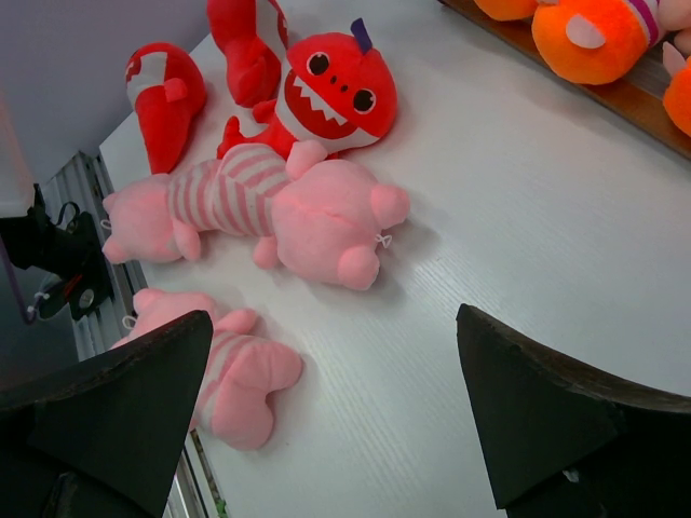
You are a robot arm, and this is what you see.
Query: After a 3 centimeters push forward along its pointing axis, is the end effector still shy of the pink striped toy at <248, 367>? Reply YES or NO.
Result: YES
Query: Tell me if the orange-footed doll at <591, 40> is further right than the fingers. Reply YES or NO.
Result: YES
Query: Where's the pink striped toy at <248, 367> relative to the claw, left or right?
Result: left
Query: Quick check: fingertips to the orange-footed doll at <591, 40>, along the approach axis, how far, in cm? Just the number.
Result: 22.4
